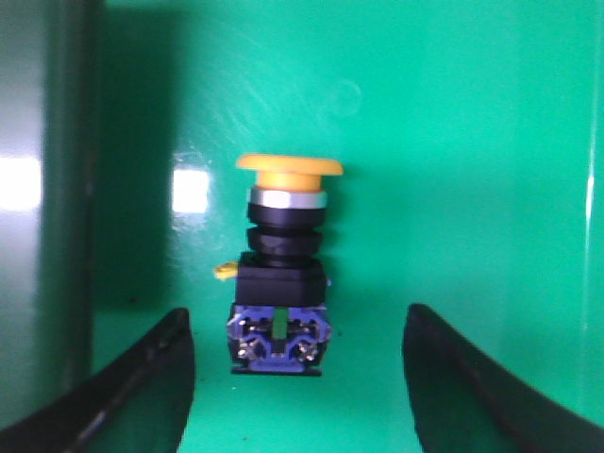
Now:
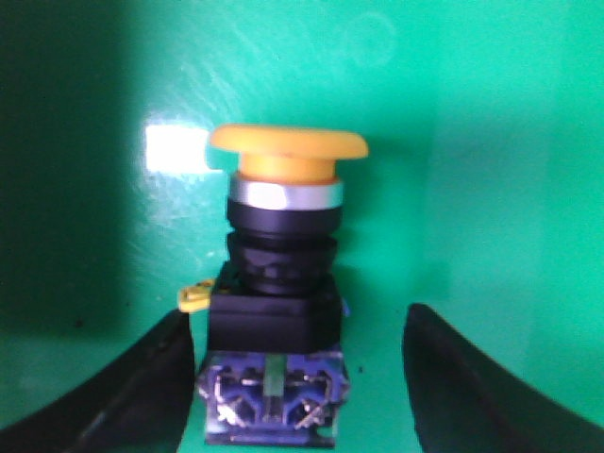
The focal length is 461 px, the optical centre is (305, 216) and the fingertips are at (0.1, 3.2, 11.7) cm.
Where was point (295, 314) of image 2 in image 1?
[295, 279]
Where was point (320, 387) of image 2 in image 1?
[311, 331]
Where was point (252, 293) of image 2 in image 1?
[265, 266]
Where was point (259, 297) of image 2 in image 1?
[270, 268]
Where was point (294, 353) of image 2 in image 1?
[294, 307]
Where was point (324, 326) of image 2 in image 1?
[316, 290]
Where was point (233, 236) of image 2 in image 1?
[251, 229]
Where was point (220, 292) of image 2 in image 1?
[244, 265]
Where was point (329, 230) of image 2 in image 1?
[317, 224]
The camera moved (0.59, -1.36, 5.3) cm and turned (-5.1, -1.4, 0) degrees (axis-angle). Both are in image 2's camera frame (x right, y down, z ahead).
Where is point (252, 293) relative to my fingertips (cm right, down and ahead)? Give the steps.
Same point in image 1: (265, 266)
Lens distortion: small
Without the rotation = (265, 266) rotated by (5.1, 1.4, 0) degrees = (277, 225)
Parallax in y = 225 - 293 = -68 px
Pixels from centre = 225 - 216 = 9 px
Depth = (focal length * move down - pixels from centre * move ahead) / parallax = (461 * (-1.36) - 9 * 5.3) / (-68) = (-626.96 - 47.7) / (-68) = -674.66 / (-68) = 9.9 cm
Right of the camera = (x - centre x) * depth / focal length = (252 - 305) * 9.9 / 461 = -1.1 cm
Down from the camera = (y - centre y) * depth / focal length = (293 - 216) * 9.9 / 461 = 1.7 cm
Offset = (right, down, depth) - fingertips = (-1.1, 1.7, 9.9) - (0.1, 3.2, 11.7) = (-1.2, -1.5, -1.8) cm
Would the fingertips close on that exact spot? no
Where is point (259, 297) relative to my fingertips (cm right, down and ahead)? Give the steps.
Same point in image 1: (270, 268)
Lens distortion: small
Without the rotation = (270, 268) rotated by (5.1, 1.4, 0) degrees = (281, 227)
Parallax in y = 227 - 297 = -70 px
Pixels from centre = 227 - 216 = 11 px
Depth = (focal length * move down - pixels from centre * move ahead) / parallax = (461 * (-1.36) - 11 * 5.3) / (-70) = (-626.96 - 58.3) / (-70) = -685.26 / (-70) = 9.8 cm
Right of the camera = (x - centre x) * depth / focal length = (259 - 305) * 9.8 / 461 = -1.0 cm
Down from the camera = (y - centre y) * depth / focal length = (297 - 216) * 9.8 / 461 = 1.7 cm
Offset = (right, down, depth) - fingertips = (-1.0, 1.7, 9.8) - (0.1, 3.2, 11.7) = (-1.1, -1.5, -1.9) cm
Would the fingertips close on that exact spot? no
